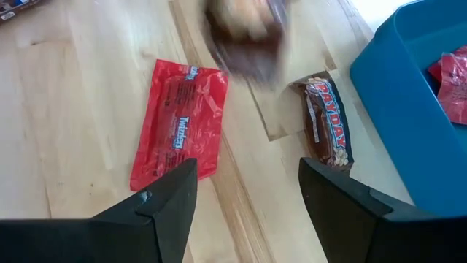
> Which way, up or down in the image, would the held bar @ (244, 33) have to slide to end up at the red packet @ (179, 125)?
down
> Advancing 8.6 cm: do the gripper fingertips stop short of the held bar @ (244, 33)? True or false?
true
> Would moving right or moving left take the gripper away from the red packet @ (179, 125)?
right
